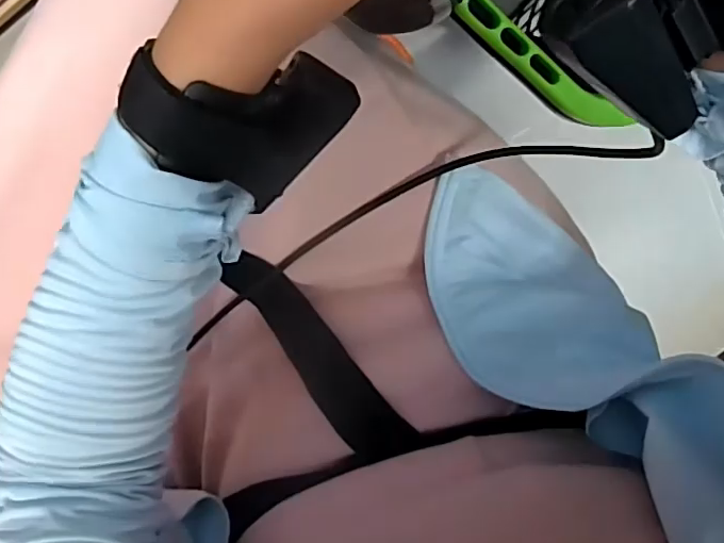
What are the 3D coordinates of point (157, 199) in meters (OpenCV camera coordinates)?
(-0.073, -0.025, 0.224)

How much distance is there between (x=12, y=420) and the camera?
0.256 meters

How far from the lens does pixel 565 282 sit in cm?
39.0

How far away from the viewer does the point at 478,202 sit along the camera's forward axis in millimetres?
387

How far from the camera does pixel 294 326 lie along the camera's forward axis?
1.309 feet

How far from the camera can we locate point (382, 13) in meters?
0.512

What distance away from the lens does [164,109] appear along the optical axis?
21.1 cm

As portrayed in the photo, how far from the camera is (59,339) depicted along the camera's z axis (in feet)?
0.828

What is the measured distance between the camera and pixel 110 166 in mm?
226

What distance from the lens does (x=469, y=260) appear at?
1.247ft
